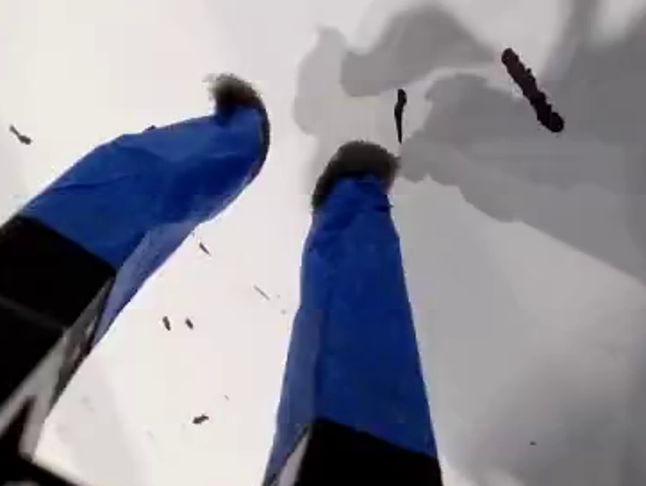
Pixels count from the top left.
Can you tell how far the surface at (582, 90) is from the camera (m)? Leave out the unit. 0.14
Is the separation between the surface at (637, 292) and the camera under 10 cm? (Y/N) N
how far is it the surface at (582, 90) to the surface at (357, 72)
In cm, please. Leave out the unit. 4
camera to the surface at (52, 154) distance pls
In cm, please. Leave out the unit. 24
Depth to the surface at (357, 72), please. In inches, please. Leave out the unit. 7
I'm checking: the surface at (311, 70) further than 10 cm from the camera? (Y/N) Y
